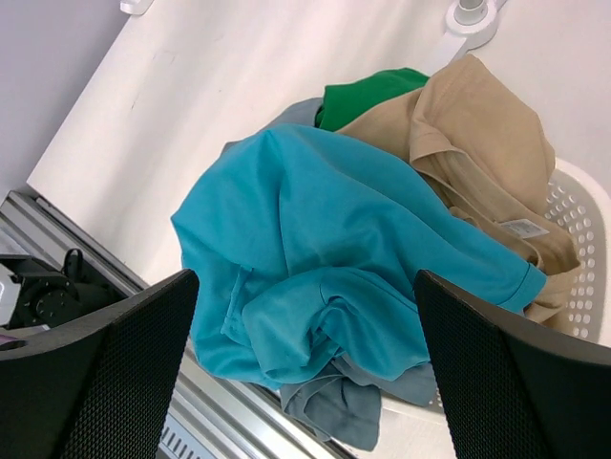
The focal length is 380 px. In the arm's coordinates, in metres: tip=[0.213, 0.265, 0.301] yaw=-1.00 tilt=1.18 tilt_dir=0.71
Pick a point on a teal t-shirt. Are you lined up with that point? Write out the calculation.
Teal t-shirt: pixel (353, 277)
Going straight down, the gripper lands at: (363, 298)
Error right in the image ≈ -0.006 m
Error up in the image ≈ 0.016 m
Image right, in the arm's axes = (cos(yaw), sin(yaw)) = (cos(-1.00), sin(-1.00)) = (0.540, -0.841)
Image up, in the arm's axes = (-sin(yaw), cos(yaw)) = (0.841, 0.540)
Move = error right × image right + error up × image up = -0.006 × (0.540, -0.841) + 0.016 × (0.841, 0.540) = (0.010, 0.014) m
Goal = tip + move = (0.213, 0.265) + (0.010, 0.014) = (0.223, 0.279) m
Length of the move = √(0.010² + 0.014²) = 0.017 m
Lined up (within 0.02 m)? 0.017 < 0.02, so yes
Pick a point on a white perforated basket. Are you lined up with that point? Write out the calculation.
White perforated basket: pixel (578, 240)
Going straight down, the gripper lands at: (363, 298)
Error right in the image ≈ 0.172 m
Error up in the image ≈ 0.056 m
Image right, in the arm's axes = (cos(yaw), sin(yaw)) = (cos(-1.00), sin(-1.00)) = (0.540, -0.841)
Image up, in the arm's axes = (-sin(yaw), cos(yaw)) = (0.841, 0.540)
Move = error right × image right + error up × image up = 0.172 × (0.540, -0.841) + 0.056 × (0.841, 0.540) = (0.140, -0.114) m
Goal = tip + move = (0.213, 0.265) + (0.140, -0.114) = (0.353, 0.151) m
Length of the move = √(0.140² + (-0.114)²) = 0.181 m
Lined up (within 0.02 m)? 0.181 ≥ 0.02, so no
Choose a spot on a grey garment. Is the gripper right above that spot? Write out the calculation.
Grey garment: pixel (334, 406)
Going straight down, the gripper lands at: (363, 298)
Error right in the image ≈ -0.042 m
Error up in the image ≈ -0.082 m
Image right, in the arm's axes = (cos(yaw), sin(yaw)) = (cos(-1.00), sin(-1.00)) = (0.540, -0.841)
Image up, in the arm's axes = (-sin(yaw), cos(yaw)) = (0.841, 0.540)
Move = error right × image right + error up × image up = -0.042 × (0.540, -0.841) + (-0.082) × (0.841, 0.540) = (-0.092, -0.009) m
Goal = tip + move = (0.213, 0.265) + (-0.092, -0.009) = (0.121, 0.256) m
Length of the move = √((-0.092)² + (-0.009)²) = 0.092 m
Lined up (within 0.02 m)? 0.092 ≥ 0.02, so no
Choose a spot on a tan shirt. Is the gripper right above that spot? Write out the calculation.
Tan shirt: pixel (477, 125)
Going straight down, the gripper lands at: (363, 298)
Error right in the image ≈ 0.093 m
Error up in the image ≈ 0.143 m
Image right, in the arm's axes = (cos(yaw), sin(yaw)) = (cos(-1.00), sin(-1.00)) = (0.540, -0.841)
Image up, in the arm's axes = (-sin(yaw), cos(yaw)) = (0.841, 0.540)
Move = error right × image right + error up × image up = 0.093 × (0.540, -0.841) + 0.143 × (0.841, 0.540) = (0.170, -0.001) m
Goal = tip + move = (0.213, 0.265) + (0.170, -0.001) = (0.383, 0.264) m
Length of the move = √(0.170² + (-0.001)²) = 0.170 m
Lined up (within 0.02 m)? 0.170 ≥ 0.02, so no
